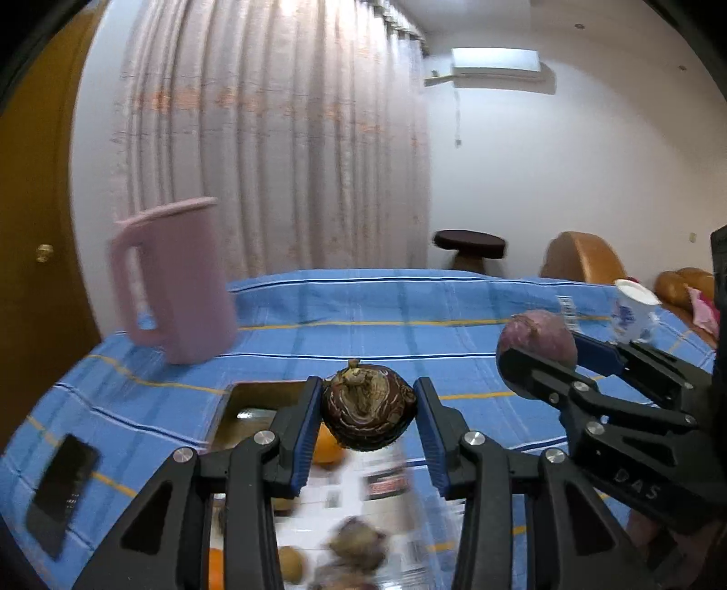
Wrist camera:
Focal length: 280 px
Question: Does the dark brown mangosteen fit in 7.7 centimetres of space side to side?
(A) No
(B) Yes
Answer: B

Question: Camera distance of the orange?
(A) 9.8 centimetres
(B) 20.0 centimetres
Answer: B

Question: From where the camera stands, is the metal tray or the dark brown mangosteen closer?
(A) the dark brown mangosteen
(B) the metal tray
Answer: A

